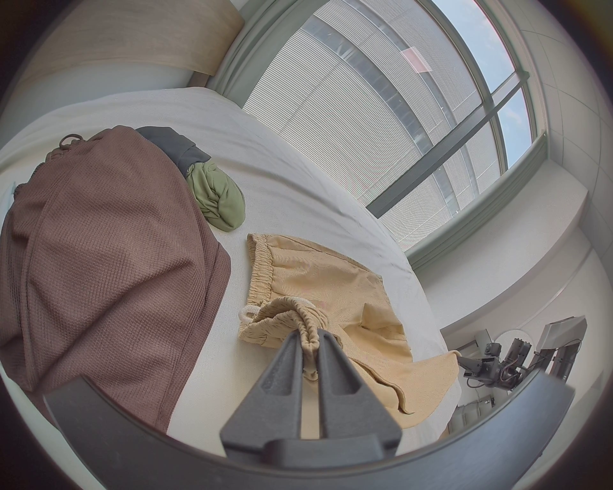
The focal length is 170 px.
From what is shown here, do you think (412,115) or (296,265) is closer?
(296,265)

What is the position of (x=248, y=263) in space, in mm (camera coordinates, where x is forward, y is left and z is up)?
(245, 90, -27)

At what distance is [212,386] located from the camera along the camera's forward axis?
119 mm

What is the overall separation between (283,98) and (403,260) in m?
1.432

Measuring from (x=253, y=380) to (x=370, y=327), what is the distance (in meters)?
0.256

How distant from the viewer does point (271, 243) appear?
27.5 centimetres

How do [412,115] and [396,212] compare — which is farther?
[396,212]

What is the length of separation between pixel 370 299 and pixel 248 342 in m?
0.253

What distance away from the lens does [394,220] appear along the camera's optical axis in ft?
4.850

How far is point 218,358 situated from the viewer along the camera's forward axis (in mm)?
141

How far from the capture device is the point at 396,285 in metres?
0.647

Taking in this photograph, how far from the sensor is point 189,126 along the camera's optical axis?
327 millimetres

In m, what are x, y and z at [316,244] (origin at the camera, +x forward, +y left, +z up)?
(0.374, -0.022, 0.003)

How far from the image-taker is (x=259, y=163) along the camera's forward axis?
45.9cm

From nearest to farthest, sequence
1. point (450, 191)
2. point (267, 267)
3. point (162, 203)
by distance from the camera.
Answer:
1. point (162, 203)
2. point (267, 267)
3. point (450, 191)

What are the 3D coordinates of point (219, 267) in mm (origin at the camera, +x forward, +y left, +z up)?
(197, 112, -29)

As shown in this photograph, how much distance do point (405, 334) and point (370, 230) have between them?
1.966ft

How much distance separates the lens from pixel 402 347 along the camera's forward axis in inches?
12.84

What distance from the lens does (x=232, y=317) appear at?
181 mm

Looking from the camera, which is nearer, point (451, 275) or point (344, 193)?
point (344, 193)

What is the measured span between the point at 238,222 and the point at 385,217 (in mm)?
1482

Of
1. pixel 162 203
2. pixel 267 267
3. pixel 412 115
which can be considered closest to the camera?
pixel 162 203

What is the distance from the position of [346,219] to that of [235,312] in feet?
1.981
